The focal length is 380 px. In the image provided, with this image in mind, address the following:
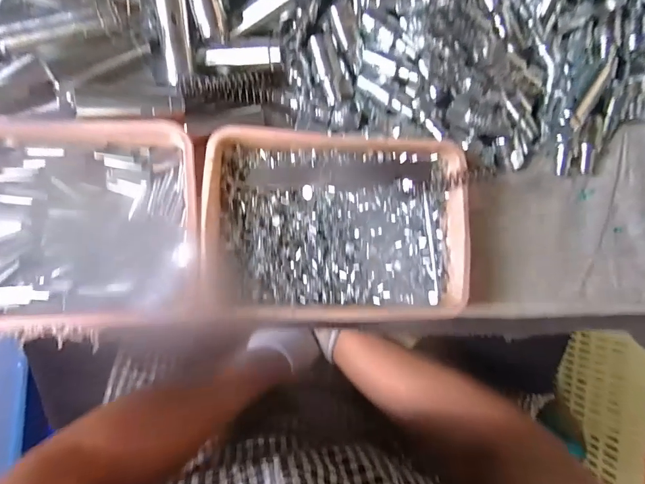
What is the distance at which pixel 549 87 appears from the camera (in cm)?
33.4

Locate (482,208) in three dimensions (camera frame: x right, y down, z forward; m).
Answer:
(0.145, -0.030, 0.341)

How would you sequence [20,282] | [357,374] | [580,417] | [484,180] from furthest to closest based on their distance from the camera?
[580,417], [357,374], [484,180], [20,282]

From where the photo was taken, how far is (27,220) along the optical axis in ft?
0.905

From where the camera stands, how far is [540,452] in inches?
11.42

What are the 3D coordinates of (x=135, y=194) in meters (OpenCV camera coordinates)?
(-0.144, -0.036, 0.289)

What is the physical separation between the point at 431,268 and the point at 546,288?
12.7cm

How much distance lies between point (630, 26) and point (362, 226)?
0.313 metres

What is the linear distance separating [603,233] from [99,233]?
44.4 cm

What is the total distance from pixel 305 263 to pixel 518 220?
20.5cm

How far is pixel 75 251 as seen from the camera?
0.929 ft

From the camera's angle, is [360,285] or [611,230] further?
[611,230]

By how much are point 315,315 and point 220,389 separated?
16.7 centimetres

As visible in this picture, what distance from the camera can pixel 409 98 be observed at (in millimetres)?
309

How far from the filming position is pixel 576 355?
841 millimetres

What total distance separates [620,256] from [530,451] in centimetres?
20.2

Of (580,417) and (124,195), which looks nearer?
(124,195)

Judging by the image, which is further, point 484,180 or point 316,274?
point 484,180

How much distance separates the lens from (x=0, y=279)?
273mm

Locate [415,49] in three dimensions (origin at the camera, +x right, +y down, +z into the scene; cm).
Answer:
(7.5, -15.5, 30.3)

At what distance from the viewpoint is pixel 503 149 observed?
1.085ft

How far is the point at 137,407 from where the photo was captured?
0.344 metres

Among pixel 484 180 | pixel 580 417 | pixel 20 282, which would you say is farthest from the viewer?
pixel 580 417
